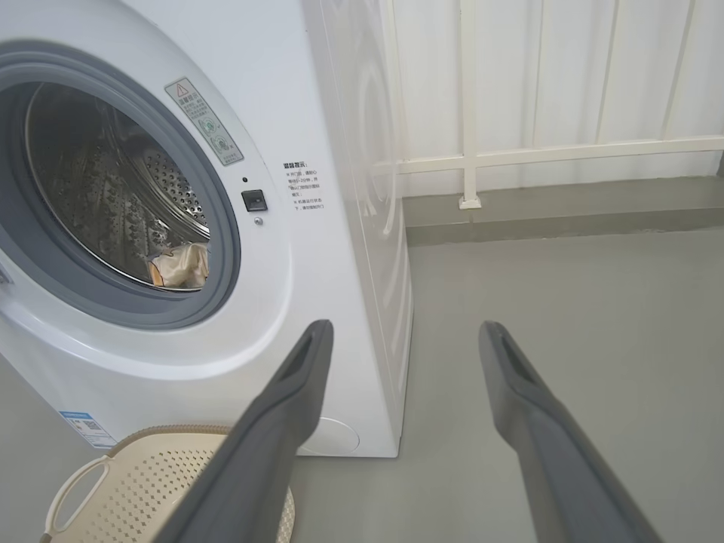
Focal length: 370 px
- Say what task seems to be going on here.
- The gripper seems to be doing laundry, moving items into or out of a washing machine.
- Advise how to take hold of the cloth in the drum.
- Pinch a loose fold and pull gently.
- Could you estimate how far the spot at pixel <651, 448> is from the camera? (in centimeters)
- Estimated at 52.9 cm.
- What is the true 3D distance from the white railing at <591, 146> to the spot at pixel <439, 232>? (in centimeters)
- Approximately 54.1 cm.
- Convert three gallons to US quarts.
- Three US gallons is 12 US quarts.
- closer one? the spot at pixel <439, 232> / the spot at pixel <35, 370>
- The nearer one is the spot at pixel <35, 370>.
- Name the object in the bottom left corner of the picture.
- It is a beige plastic basket with small holes and a handle.
